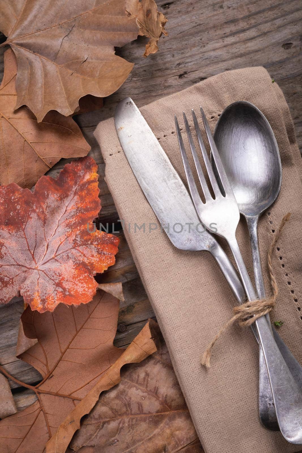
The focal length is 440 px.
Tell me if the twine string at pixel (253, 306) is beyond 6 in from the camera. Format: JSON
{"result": true}
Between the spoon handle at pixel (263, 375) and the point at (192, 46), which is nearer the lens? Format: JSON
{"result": "spoon handle at pixel (263, 375)"}
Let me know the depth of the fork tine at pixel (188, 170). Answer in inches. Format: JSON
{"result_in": 10.8}
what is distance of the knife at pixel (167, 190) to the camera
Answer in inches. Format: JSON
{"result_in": 10.9}
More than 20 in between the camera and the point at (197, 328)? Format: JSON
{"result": false}
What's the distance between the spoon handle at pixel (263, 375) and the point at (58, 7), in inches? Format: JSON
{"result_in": 10.3}
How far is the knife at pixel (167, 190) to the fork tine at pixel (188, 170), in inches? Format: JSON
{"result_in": 0.7}
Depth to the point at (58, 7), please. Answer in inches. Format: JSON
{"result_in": 11.2}
